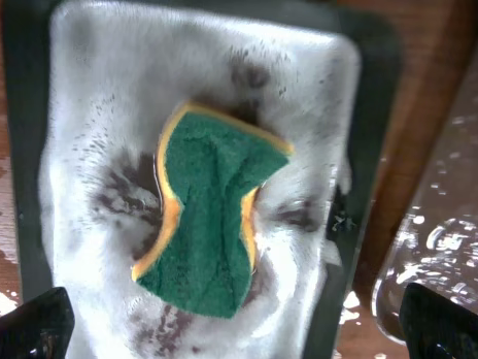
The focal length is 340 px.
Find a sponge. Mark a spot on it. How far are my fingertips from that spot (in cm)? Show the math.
Where the fingertips would meet: pixel (235, 305), depth ≈ 9.5 cm
Sponge: pixel (208, 210), depth ≈ 19.0 cm
Forward = object depth - fingertip depth = 19.0 - 9.5 = 9.5 cm
Right of the fingertips ≈ -1.6 cm
Down from the fingertips ≈ -2.0 cm
Total distance = √(forward² + right² + down²) = √(9.5² + (-1.6)² + (-2.0)²) = 9.8 cm
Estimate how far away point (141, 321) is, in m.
0.233
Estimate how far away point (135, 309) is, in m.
0.230
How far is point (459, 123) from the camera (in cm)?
22.3
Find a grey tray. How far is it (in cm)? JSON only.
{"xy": [27, 155], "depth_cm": 19.2}
